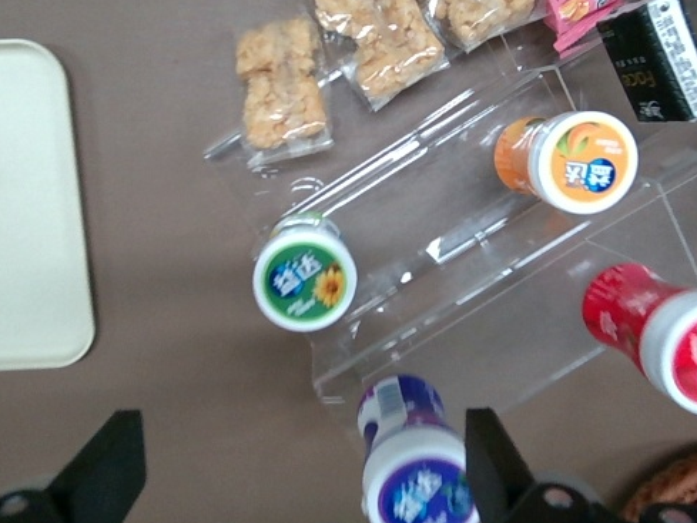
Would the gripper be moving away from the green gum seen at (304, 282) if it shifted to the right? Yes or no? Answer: yes
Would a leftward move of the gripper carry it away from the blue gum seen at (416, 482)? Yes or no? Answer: yes
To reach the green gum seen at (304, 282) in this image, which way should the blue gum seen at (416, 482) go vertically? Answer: up
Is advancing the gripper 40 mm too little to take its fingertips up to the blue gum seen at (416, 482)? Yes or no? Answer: yes
